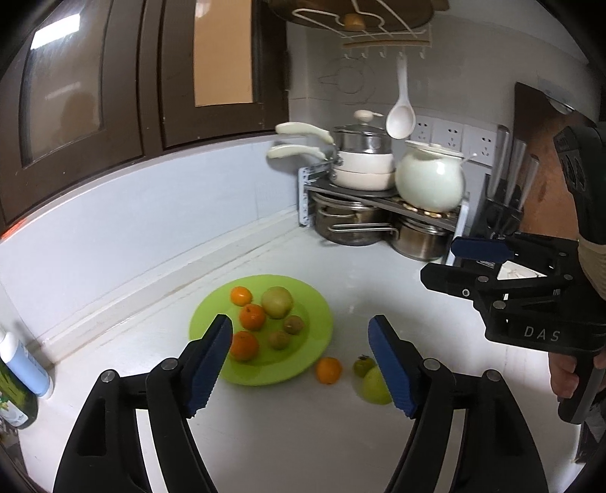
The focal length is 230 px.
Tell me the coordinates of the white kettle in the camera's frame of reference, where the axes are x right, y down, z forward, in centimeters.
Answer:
(24.0, -14.2, 36.6)
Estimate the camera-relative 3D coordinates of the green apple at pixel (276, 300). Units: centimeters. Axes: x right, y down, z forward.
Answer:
(-3.6, 6.4, 34.3)
